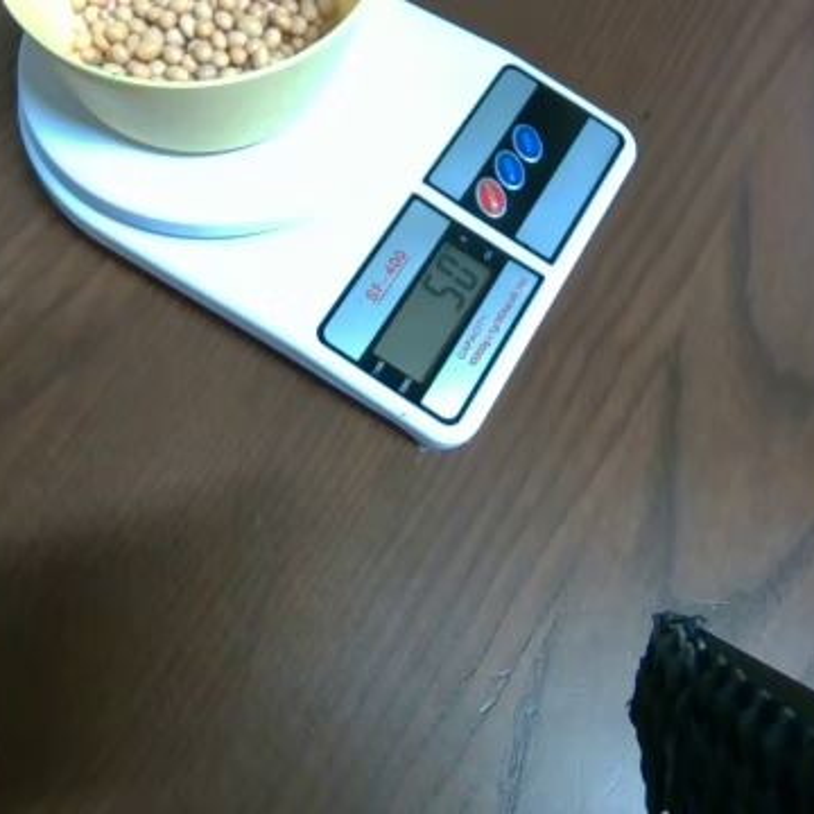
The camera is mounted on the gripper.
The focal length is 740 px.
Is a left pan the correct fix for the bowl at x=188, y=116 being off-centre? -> yes
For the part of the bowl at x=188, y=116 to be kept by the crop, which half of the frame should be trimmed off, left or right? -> right
